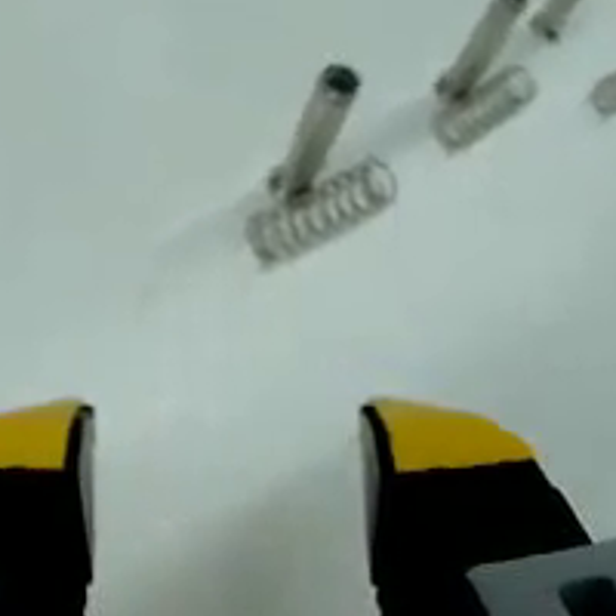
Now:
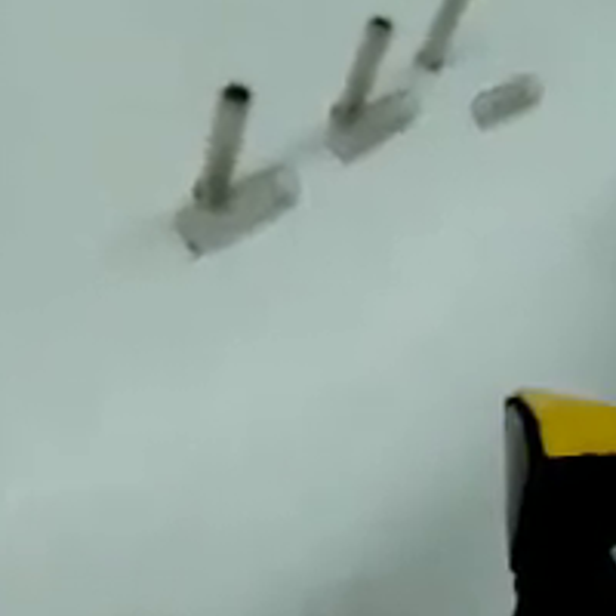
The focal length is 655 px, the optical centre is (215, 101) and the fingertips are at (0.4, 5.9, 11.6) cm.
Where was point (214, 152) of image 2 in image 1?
[301, 144]
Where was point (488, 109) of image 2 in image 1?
[609, 97]
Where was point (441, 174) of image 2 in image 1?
[553, 172]
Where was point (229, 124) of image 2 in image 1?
[327, 118]
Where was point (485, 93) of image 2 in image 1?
[608, 79]
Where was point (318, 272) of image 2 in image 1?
[411, 296]
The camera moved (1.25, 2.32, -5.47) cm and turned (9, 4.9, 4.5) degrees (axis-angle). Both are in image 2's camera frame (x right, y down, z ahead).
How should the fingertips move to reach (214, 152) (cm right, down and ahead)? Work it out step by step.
Same point in image 1: (301, 144)
Lens distortion: small
With the camera's turn undone = (301, 144) rotated by (-9, -4.9, -4.5) degrees = (253, 244)
Shift in y = 244 - 152 = 92 px
Pixels from centre = 244 - 101 = 143 px
Depth = (focal length · move down - pixels from centre · move ahead) / shift = (655 · 2.32 - 143 · (-5.47)) / 92 = (1519.6 - (-782.21)) / 92 = 2301.81 / 92 = 25.0 cm
Right of the camera = (x - centre x) · depth / focal length = (214 - 215) · 25.0 / 655 = 0.0 cm
Down from the camera = (y - centre y) · depth / focal length = (152 - 101) · 25.0 / 655 = 1.9 cm
From the fingertips = (right, down, depth) - fingertips = (0.0, 1.9, 25.0) - (0.4, 5.9, 11.6) = (-0.4, -4.0, 13.4) cm
Between the fingers? no
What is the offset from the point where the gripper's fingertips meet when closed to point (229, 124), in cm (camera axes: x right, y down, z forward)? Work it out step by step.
Same point in image 1: (327, 118)
Lens distortion: small
With the camera's turn undone = (327, 118) rotated by (-9, -4.9, -4.5) degrees = (276, 215)
Shift in y = 215 - 124 = 91 px
Pixels from centre = 215 - 101 = 114 px
Depth = (focal length · move down - pixels from centre · move ahead) / shift = (655 · 2.32 - 114 · (-5.47)) / 91 = (1519.6 - (-623.58)) / 91 = 2143.18 / 91 = 23.6 cm
Right of the camera = (x - centre x) · depth / focal length = (229 - 215) · 23.6 / 655 = 0.5 cm
Down from the camera = (y - centre y) · depth / focal length = (124 - 101) · 23.6 / 655 = 0.8 cm
From the fingertips = (right, down, depth) - fingertips = (0.5, 0.8, 23.6) - (0.4, 5.9, 11.6) = (0.1, -5.1, 12.0) cm
Between the fingers? no
